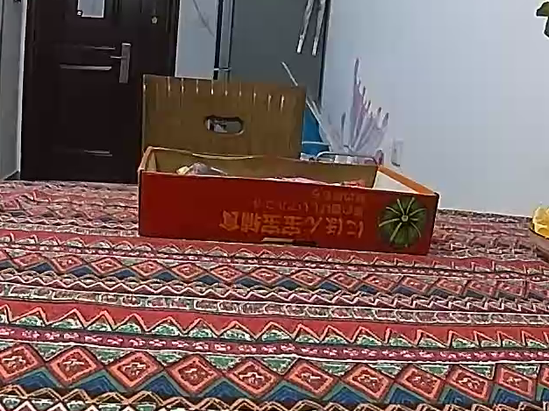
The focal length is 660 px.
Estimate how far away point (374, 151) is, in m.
2.413
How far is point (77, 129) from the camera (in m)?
4.982
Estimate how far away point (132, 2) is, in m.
4.729
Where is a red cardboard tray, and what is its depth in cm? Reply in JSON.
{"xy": [286, 212], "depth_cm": 68.0}
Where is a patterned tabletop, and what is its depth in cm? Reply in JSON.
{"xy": [194, 357], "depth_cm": 40.8}
